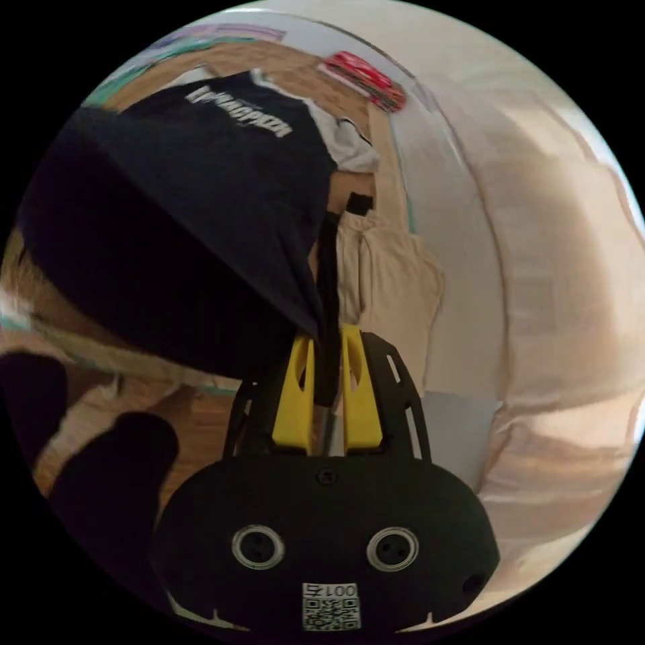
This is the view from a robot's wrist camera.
[request] What's the distance to the spot at pixel (x=490, y=373) from the camera position?
[reply] Roughly 35.1 cm.
[request] does the spot at pixel (x=461, y=222) sit further than 80 cm away from the lens
Write 1 for yes and 0 for no.
[reply] 0
[request] how much farther is the spot at pixel (x=392, y=184) compared to the spot at pixel (x=343, y=252)
[reply] 18.6 cm behind.
